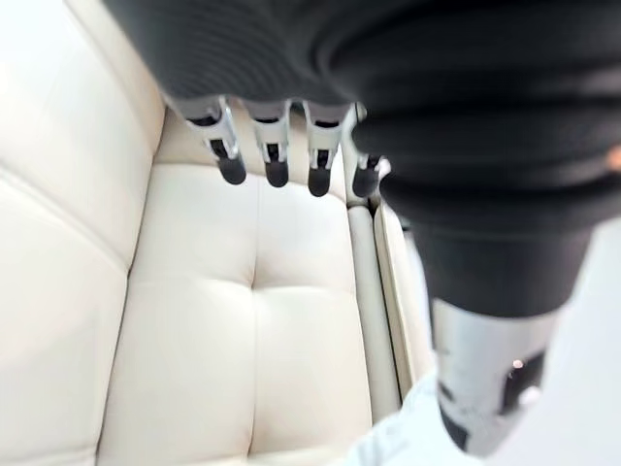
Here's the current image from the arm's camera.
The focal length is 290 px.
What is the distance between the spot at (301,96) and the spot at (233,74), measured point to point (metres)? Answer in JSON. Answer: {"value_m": 0.017}
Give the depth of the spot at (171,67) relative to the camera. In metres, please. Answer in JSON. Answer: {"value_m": 0.073}
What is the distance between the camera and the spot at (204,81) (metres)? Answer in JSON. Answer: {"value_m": 0.076}
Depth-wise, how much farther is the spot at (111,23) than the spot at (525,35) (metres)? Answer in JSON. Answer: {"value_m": 0.346}
